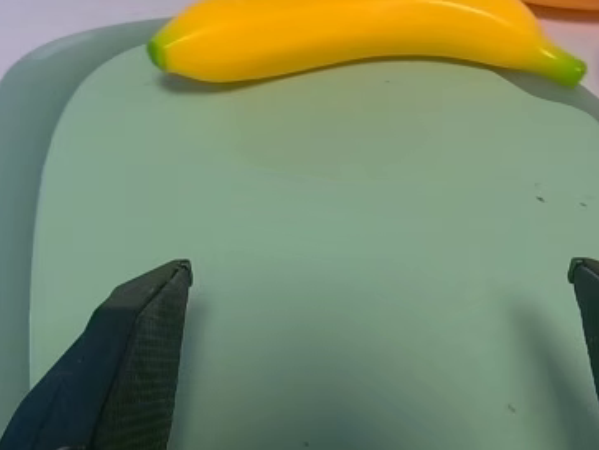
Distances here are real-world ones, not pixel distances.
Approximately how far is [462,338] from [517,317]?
0.057ft

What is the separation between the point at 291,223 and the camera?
185 millimetres

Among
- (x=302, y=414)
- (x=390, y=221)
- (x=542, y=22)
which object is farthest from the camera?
(x=542, y=22)

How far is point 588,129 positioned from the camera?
24.0 cm

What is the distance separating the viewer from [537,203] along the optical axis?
0.20 m

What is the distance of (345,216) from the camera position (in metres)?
0.19

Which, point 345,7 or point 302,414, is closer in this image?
point 302,414

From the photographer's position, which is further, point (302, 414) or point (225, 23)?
point (225, 23)

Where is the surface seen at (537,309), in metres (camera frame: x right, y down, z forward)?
(0.061, 0.022, 0.163)

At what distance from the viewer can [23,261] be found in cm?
16.7

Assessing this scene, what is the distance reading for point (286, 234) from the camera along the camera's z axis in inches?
7.13

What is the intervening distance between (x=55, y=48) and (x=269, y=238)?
141 mm

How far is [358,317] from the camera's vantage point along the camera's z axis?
15.8cm

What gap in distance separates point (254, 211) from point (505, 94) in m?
0.13

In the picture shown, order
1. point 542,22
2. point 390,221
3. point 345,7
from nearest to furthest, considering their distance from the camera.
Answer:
1. point 390,221
2. point 345,7
3. point 542,22

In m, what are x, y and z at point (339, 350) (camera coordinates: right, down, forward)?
(0.009, 0.029, 0.150)

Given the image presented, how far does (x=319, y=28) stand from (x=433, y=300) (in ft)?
0.41

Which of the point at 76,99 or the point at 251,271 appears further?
the point at 76,99

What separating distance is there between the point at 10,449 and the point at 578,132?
219 millimetres

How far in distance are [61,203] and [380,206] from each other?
91 millimetres

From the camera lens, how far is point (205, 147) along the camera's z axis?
212mm

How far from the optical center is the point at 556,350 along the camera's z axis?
0.15 m

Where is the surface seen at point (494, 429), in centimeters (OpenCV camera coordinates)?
(4.1, 4.4, 13.5)
